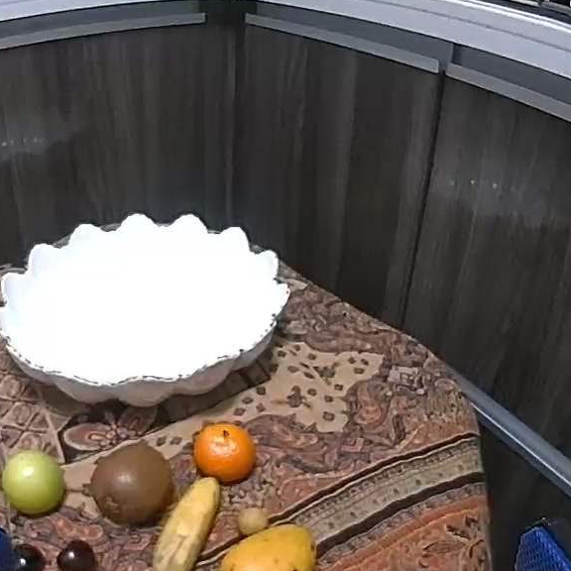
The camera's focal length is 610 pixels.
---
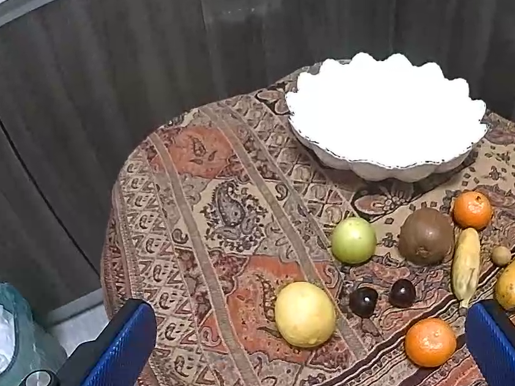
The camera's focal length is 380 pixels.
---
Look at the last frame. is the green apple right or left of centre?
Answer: Right
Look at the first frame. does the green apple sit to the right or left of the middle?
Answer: Left
